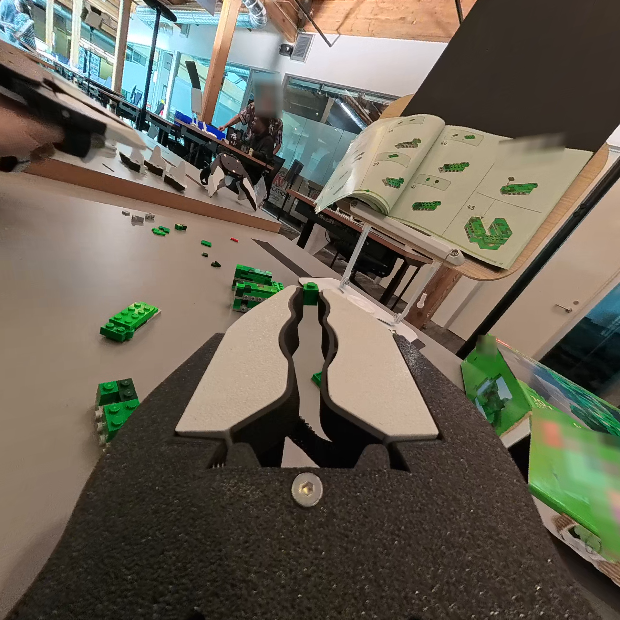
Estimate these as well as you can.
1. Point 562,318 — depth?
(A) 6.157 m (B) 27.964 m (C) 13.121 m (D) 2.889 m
(D)
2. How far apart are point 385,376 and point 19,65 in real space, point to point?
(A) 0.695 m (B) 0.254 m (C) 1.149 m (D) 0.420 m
(D)
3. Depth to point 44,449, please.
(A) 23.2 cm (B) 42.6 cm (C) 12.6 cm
(C)
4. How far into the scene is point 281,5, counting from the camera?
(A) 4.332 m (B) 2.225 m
(A)
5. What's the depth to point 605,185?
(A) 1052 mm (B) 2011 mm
(A)
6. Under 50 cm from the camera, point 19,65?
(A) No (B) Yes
(B)
